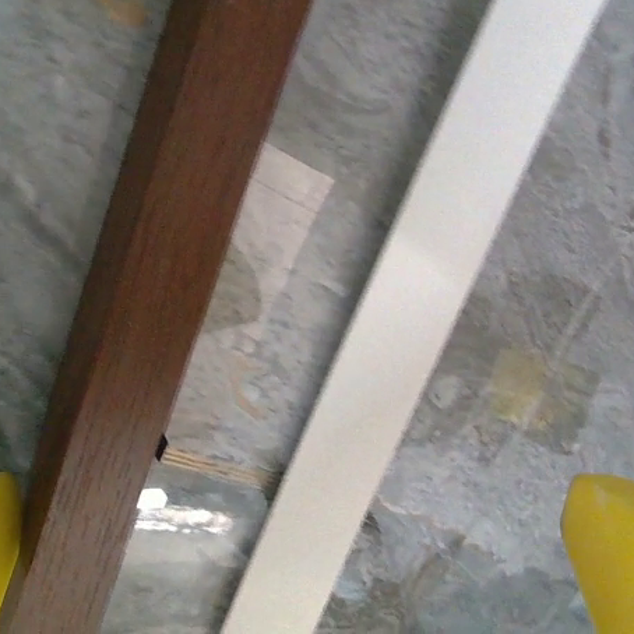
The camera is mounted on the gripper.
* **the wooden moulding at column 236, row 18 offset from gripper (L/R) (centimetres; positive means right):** -0.8
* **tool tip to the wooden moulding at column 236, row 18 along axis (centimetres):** 1.8
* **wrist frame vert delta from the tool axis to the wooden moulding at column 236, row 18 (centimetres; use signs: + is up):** +7.4
